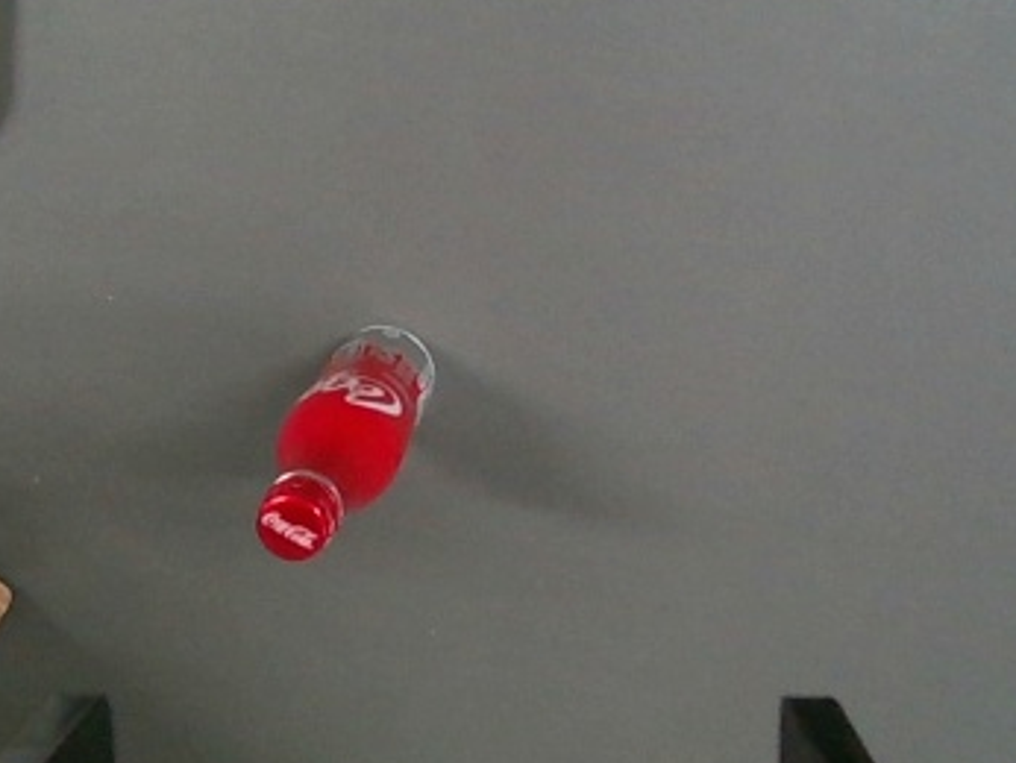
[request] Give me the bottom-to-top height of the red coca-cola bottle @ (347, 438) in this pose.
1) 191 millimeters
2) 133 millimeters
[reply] 1
